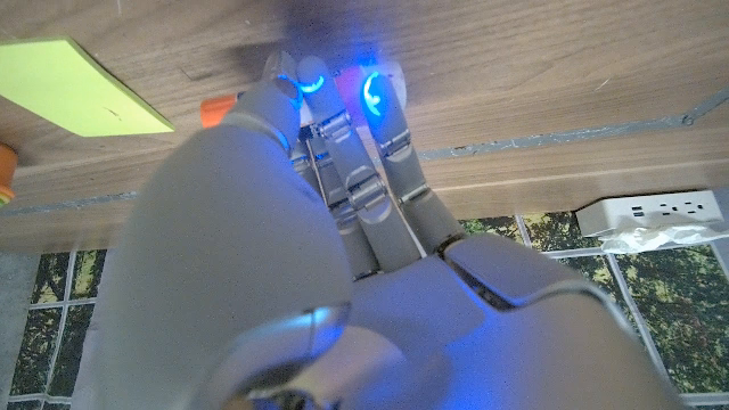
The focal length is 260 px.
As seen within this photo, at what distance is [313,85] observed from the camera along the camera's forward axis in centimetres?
11.4

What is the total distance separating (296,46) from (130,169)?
0.795 feet

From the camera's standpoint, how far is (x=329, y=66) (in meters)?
0.154

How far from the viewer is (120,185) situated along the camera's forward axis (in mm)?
302

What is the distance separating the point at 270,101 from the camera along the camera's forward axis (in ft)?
0.295

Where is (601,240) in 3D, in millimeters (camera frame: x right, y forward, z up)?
(397, 416, -45)

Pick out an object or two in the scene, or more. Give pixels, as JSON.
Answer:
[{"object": "glue stick", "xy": [218, 109]}]

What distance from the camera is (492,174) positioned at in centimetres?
30.1

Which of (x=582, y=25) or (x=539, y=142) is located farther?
(x=539, y=142)

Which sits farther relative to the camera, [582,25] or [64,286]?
[64,286]

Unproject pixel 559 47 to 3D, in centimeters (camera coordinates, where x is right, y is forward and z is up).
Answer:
(11.5, 14.7, 8.6)

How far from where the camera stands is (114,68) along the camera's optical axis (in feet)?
0.498

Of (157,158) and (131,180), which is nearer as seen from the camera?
(157,158)

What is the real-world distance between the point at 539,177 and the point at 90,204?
0.597m

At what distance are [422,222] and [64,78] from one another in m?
0.218

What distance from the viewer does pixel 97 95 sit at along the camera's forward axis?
0.535ft

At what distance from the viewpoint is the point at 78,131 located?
0.652 ft

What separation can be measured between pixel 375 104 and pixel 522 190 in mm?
322
